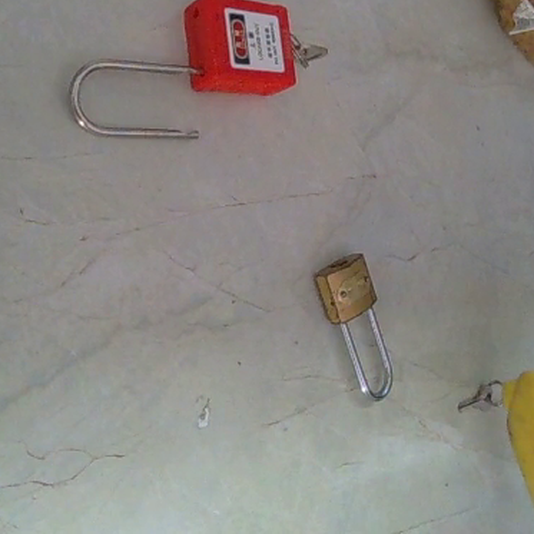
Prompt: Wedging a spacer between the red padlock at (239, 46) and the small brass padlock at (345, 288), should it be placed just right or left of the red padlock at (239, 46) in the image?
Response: right

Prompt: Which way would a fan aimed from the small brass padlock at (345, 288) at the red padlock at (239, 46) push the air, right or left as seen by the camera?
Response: left

